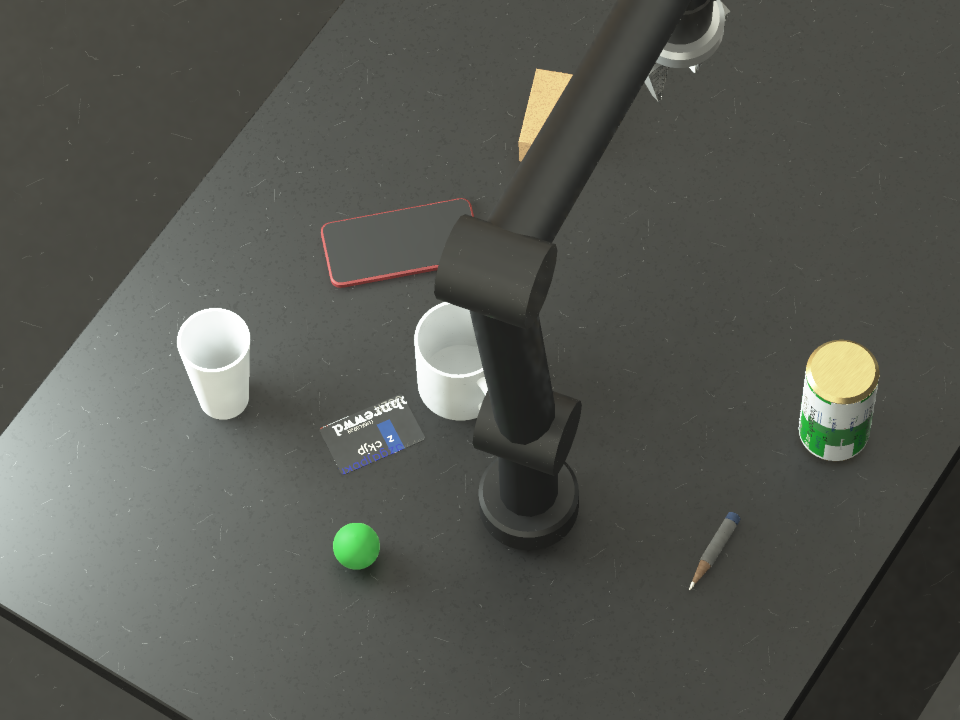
Prompt: So how far is the phone at <390, 242> from the cup at <217, 360>?
Response: Estimated: 0.21 meters.

Prompt: Please estimate how far the can at <838, 400> lies from the mug at <449, 363>.
Response: 0.39 meters

Prompt: Distance of the mug at <449, 363> from camera < 2 meters?
Response: no

Prompt: What's the depth of the phone at <390, 242> in this frame?
Response: It's roughly 3.32 meters from the lens.

Prompt: If I'm looking through this camera, how far away is the can at <838, 400>?
Response: The camera is 3.10 meters from the can at <838, 400>.

Prompt: At what distance from the camera does the cup at <217, 360> appear?
Response: It's 3.24 meters away.

Prompt: From this vantage point, how far off is the spot at pixel <531, 118>?
Response: I'd estimate 3.35 meters.

